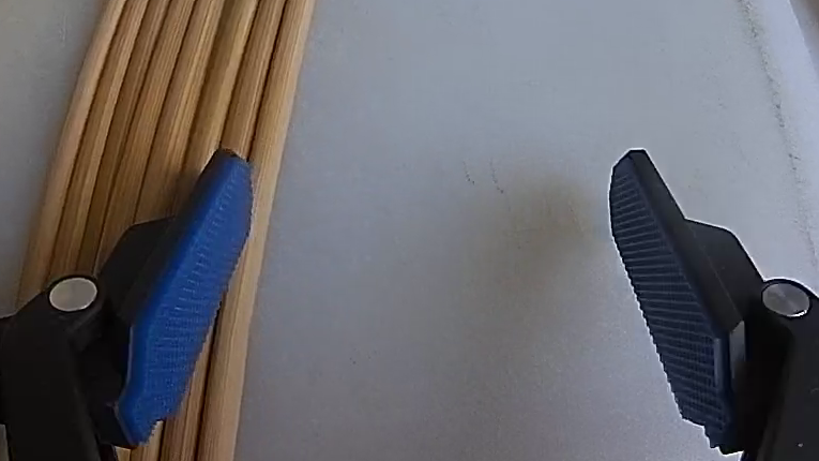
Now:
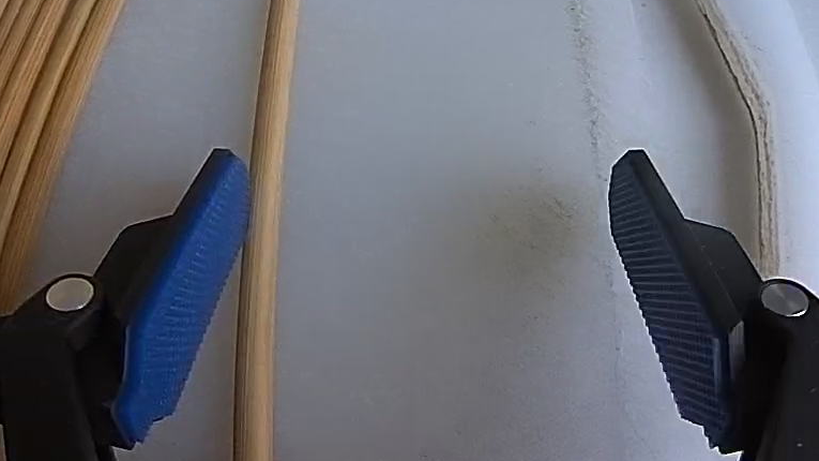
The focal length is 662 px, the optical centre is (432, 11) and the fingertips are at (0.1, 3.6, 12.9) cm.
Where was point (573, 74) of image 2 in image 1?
[750, 61]
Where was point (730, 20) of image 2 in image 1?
out of view
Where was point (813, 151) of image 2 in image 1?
out of view
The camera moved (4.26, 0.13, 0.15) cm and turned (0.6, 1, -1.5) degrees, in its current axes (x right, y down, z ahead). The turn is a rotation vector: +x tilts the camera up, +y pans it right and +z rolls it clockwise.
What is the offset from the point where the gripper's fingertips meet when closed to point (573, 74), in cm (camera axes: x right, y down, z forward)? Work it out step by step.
In image 1: (750, 61)
Lens distortion: too large to triangulate
Depth: about 14.8 cm
Right of the camera = (x - centre x) * depth / focal length = (573 - 432) * 14.8 / 662 = 3.2 cm
Down from the camera = (y - centre y) * depth / focal length = (74 - 11) * 14.8 / 662 = 1.4 cm
From the fingertips = (right, down, depth) - fingertips = (3.2, 1.4, 14.8) - (0.1, 3.6, 12.9) = (3.1, -2.2, 1.9) cm
Between the fingers? no
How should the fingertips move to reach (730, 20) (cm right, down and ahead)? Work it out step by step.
In image 1: out of view, so can't triangulate
Depth: about 15.8 cm
Right of the camera: about 7.7 cm
Down from the camera: about 0.2 cm
From the fingertips = (right, down, depth) - fingertips = (7.7, 0.2, 15.8) - (0.1, 3.6, 12.9) = (7.6, -3.4, 2.9) cm
Between the fingers? no
